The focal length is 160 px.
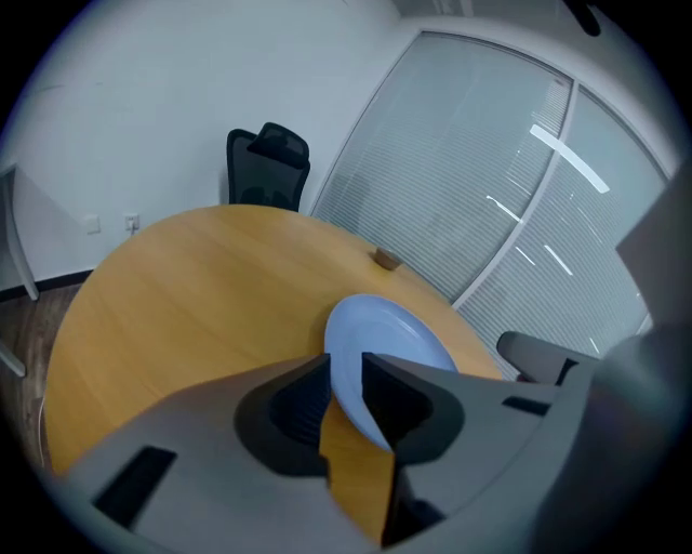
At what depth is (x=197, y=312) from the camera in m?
0.137

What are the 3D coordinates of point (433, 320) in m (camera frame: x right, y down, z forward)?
(0.242, 0.124, 0.416)

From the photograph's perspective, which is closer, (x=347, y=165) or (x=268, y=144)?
(x=268, y=144)

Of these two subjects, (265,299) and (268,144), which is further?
(268,144)

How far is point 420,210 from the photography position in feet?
2.448

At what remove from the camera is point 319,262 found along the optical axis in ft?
1.173

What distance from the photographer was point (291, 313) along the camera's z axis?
20.8cm

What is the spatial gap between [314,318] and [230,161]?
2.672 feet

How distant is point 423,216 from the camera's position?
74.3cm

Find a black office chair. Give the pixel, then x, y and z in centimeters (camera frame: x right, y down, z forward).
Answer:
(268,163), at (-39.6, -57.4, 68.6)

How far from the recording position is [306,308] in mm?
229

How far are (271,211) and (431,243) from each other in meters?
0.713

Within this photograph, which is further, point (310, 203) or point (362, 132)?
point (310, 203)

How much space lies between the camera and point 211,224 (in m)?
0.260

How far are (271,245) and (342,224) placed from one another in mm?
760

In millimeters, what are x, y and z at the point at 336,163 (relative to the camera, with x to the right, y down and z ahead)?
(-64, -749, 955)

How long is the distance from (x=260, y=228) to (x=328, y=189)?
845 millimetres

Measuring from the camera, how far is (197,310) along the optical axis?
0.454 ft
